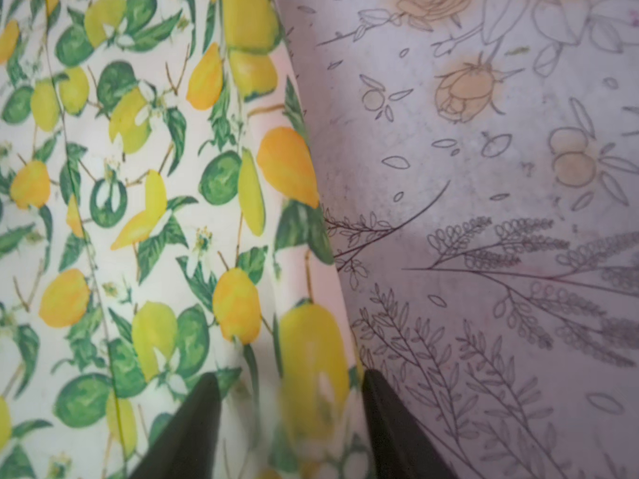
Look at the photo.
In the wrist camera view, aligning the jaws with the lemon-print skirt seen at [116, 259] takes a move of 0.070 m left and 0.016 m up.
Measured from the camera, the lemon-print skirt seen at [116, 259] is 0.126 m away.
